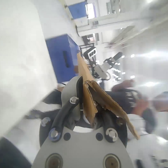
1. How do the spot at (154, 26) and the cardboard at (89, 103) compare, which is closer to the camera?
The cardboard at (89, 103).
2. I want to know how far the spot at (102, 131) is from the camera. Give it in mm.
~64 mm.
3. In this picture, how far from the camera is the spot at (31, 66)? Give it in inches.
~15.4 in.
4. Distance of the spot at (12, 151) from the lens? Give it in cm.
~49.3 cm.
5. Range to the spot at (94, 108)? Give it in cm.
~8.4 cm.
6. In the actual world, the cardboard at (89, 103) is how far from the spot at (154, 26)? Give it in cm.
~648.7 cm.
